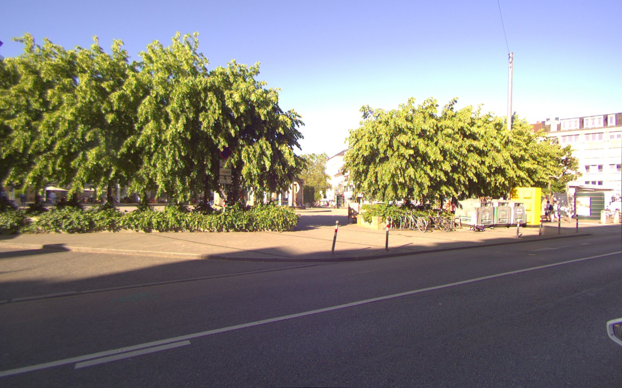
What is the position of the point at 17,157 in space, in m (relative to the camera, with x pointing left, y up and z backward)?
(11.04, 1.41, -11.89)

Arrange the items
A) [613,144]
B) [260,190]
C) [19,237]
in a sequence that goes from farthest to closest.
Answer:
[613,144] > [260,190] > [19,237]

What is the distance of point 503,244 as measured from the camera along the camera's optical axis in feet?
39.5

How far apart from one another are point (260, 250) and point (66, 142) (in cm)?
859

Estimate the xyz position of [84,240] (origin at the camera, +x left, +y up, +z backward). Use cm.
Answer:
(745, -137, -1036)

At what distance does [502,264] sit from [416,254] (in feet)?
7.68

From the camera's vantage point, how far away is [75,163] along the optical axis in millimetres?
12278

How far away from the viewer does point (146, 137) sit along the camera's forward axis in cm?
1284

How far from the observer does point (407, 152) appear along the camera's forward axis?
1692 cm

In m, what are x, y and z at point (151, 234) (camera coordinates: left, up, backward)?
(6.13, -1.39, -12.07)

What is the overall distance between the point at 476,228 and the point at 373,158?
21.4 feet

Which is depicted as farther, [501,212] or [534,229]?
[501,212]

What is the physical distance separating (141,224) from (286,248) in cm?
740

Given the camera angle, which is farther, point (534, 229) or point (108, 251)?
point (534, 229)

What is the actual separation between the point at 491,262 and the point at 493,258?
558mm

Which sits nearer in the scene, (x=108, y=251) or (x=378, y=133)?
(x=108, y=251)

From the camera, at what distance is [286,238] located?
466 inches

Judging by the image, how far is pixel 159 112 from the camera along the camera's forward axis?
12.5 meters

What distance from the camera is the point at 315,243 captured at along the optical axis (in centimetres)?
1088

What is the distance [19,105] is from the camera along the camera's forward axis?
11.6 metres

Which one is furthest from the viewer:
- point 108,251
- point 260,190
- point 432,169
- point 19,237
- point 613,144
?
point 613,144

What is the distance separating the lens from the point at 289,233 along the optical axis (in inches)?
515

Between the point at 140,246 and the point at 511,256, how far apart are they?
35.1 ft
